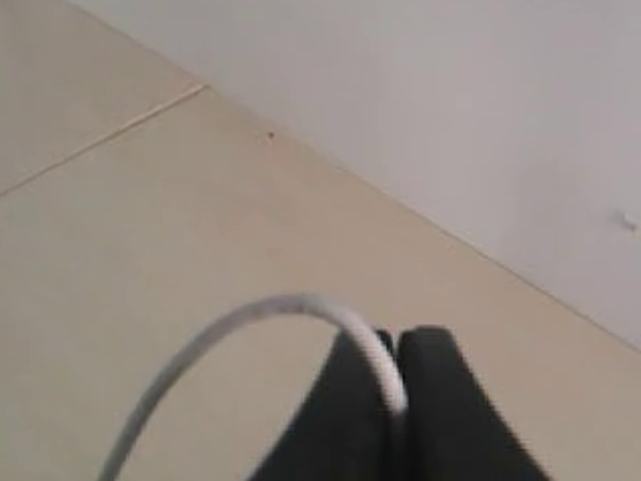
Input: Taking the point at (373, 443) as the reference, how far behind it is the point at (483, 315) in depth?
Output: about 75.9 centimetres
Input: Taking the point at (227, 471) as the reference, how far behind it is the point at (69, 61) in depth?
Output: about 38.8 centimetres
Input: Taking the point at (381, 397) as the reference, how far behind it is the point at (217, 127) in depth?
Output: about 94.5 centimetres
